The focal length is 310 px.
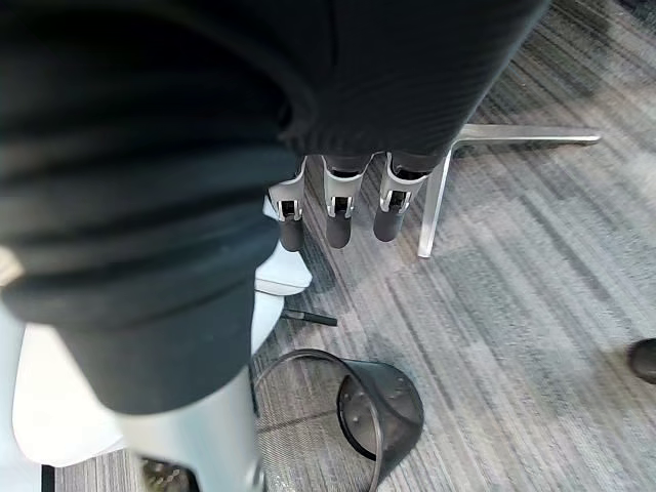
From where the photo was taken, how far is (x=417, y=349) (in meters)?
0.60

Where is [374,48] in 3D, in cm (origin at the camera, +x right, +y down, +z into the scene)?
(0.9, -3.5, 5.1)

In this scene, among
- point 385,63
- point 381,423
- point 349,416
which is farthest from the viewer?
point 349,416

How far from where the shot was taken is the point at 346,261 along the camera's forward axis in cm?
73.4

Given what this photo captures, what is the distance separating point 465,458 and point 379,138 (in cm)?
61.3

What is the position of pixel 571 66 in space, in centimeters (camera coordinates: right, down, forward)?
(43.9, -33.6, 53.6)

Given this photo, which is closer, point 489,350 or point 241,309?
point 241,309

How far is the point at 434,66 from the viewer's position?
0.180 ft

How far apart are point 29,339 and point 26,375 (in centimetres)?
8.1

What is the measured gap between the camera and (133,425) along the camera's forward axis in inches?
2.43

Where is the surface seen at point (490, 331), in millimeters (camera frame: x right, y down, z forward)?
(291, 125, 531)

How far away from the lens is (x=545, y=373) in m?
0.48

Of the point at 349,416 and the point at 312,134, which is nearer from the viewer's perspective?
the point at 312,134

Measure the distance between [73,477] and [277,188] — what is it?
172.8 cm

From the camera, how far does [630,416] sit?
41.3 cm

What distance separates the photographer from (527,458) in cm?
46.8

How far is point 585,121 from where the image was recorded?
51.0cm

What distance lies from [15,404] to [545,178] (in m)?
1.13

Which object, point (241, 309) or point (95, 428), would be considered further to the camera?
point (95, 428)

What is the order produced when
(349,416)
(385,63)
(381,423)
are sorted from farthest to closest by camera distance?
(349,416) → (381,423) → (385,63)

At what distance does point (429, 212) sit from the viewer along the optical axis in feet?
2.00

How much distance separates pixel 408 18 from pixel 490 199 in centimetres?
61.1

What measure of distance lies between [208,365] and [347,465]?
0.70m
